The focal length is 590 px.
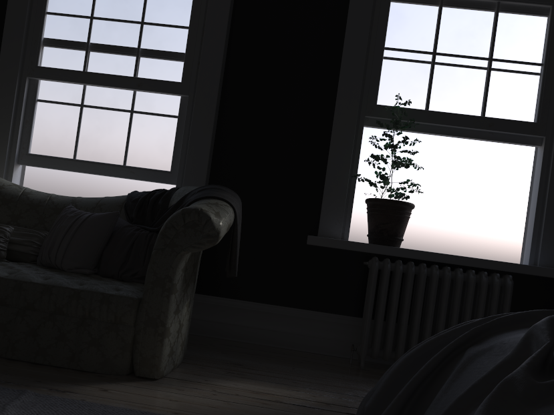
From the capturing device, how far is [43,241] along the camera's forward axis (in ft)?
12.8

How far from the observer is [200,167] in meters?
4.70

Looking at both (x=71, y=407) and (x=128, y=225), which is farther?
(x=128, y=225)

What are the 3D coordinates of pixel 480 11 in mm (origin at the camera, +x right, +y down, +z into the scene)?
(1569, -1518, 4727)

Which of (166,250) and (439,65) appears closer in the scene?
(166,250)

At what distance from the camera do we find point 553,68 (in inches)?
183

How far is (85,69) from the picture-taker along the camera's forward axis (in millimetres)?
4869

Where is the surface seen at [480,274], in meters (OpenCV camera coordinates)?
(1.48, 0.49, 4.35)

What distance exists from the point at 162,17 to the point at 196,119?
0.91 metres

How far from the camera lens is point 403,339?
14.0 feet

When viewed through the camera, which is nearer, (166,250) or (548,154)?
(166,250)

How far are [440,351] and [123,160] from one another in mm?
3503

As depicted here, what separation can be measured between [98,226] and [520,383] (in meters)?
2.96

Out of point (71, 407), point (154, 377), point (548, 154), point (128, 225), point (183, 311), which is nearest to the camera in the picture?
point (71, 407)

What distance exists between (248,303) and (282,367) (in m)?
0.93

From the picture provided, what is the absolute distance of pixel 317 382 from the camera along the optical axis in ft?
11.8

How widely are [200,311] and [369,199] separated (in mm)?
1613

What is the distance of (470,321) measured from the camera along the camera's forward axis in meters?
2.25

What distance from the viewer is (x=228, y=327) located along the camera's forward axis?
4.69 metres

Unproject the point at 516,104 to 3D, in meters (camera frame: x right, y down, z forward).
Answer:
(1.83, -0.79, 4.66)

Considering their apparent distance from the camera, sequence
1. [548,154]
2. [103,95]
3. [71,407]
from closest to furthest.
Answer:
[71,407], [548,154], [103,95]

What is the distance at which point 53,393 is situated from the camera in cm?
258

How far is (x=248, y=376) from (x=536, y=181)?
273cm
